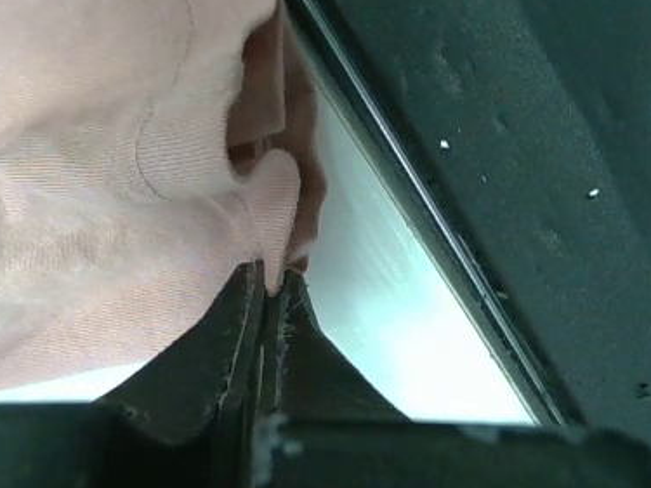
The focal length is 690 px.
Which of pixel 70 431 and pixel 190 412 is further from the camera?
pixel 190 412

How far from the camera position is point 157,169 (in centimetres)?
14.4

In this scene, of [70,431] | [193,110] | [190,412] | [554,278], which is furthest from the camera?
[554,278]

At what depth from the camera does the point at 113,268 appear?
0.16 metres

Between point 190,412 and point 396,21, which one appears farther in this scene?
point 396,21

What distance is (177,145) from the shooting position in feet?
0.46

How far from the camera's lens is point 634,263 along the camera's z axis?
0.16 m

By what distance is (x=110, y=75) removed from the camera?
14.9 centimetres

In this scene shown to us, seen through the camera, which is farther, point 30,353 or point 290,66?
point 30,353

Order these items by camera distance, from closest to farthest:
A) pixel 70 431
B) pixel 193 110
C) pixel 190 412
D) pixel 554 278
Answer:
pixel 70 431
pixel 190 412
pixel 193 110
pixel 554 278

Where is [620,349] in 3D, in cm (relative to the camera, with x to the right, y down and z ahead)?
(6.9, 2.5, 16.5)

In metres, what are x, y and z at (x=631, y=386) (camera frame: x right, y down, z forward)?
(0.073, 0.034, 0.168)

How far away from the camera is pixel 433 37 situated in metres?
0.14

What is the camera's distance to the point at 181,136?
0.459ft

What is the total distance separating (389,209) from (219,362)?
7.9cm

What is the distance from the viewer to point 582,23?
0.458 ft

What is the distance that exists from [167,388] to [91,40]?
0.10m

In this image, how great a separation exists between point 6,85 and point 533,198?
124mm

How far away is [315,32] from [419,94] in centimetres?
2.7

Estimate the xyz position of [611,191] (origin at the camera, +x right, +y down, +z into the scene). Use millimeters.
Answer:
(62, -12, 151)

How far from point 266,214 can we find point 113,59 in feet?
0.16

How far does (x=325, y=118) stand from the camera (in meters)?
0.16

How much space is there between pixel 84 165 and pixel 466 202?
8.7cm
